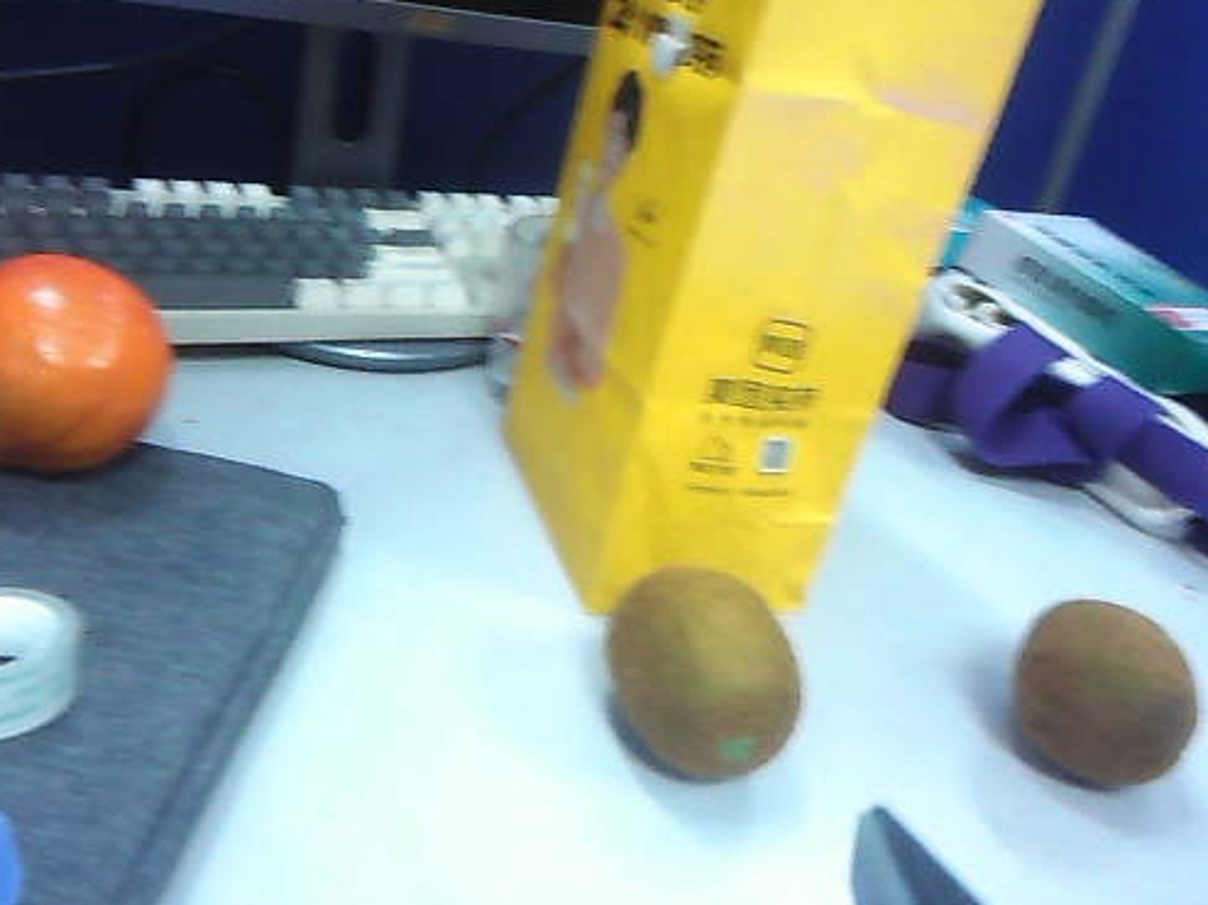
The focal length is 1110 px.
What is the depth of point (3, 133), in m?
0.631
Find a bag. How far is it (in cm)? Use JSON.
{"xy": [783, 201], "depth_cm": 36.7}
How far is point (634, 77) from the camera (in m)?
0.413
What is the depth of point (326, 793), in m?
0.326
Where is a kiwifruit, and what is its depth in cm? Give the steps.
Position in the image: (1101, 690)
Edge pixels: (1075, 784), (1133, 610)
Span in pixels = sqrt((1133 - 1075)**2 + (784 - 610)**2) = 183 px
Actual span ~ 6.3 cm
Depth = focal length * actual span / span in pixels = 1110 * 6.3 / 183 = 38.2 cm
